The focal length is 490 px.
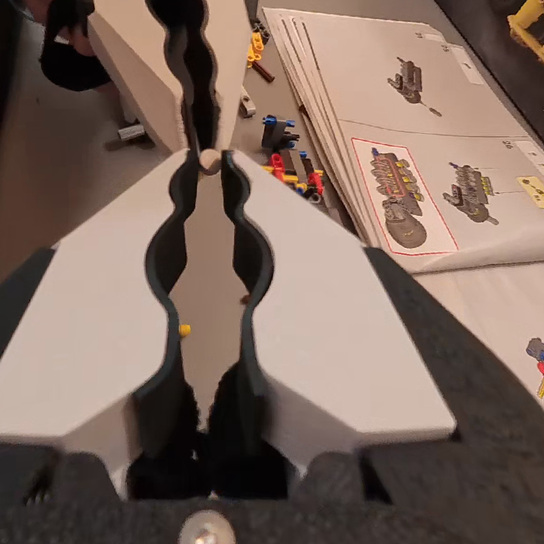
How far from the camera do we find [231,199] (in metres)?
0.123

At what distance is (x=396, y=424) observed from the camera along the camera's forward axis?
0.231 feet

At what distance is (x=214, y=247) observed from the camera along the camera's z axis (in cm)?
29.4

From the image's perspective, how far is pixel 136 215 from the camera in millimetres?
101

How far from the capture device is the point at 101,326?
78 millimetres

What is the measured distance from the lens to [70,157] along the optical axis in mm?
279

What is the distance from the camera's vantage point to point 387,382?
75 mm

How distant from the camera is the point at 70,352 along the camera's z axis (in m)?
0.074

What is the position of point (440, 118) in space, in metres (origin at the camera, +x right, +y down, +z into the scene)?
(0.140, -0.135, 0.421)

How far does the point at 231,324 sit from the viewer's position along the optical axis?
277 millimetres
